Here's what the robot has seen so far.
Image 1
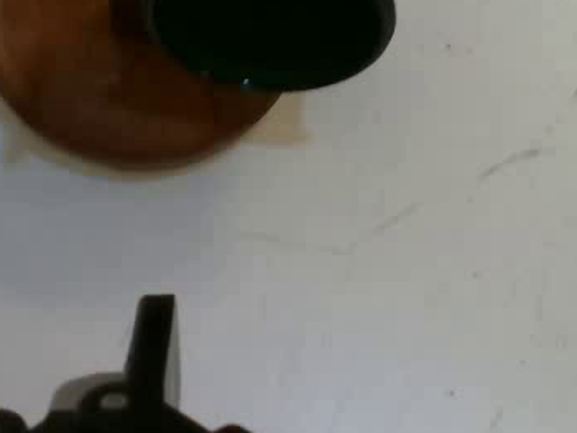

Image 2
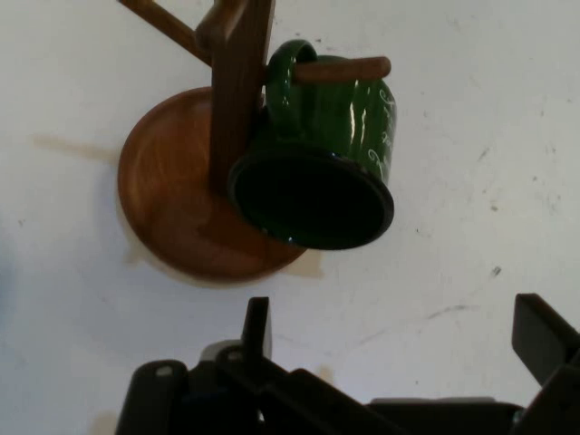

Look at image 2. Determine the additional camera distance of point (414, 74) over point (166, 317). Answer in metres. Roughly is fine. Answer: 0.11 metres
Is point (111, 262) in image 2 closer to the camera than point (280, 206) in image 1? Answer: Yes
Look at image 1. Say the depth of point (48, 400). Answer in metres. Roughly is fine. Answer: 0.39 metres
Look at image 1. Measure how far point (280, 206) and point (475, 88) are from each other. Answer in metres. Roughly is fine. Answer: 0.11 metres
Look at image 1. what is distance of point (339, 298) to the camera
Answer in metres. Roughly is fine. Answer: 0.42 metres
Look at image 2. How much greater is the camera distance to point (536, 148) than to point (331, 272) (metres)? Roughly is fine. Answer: 0.07 metres
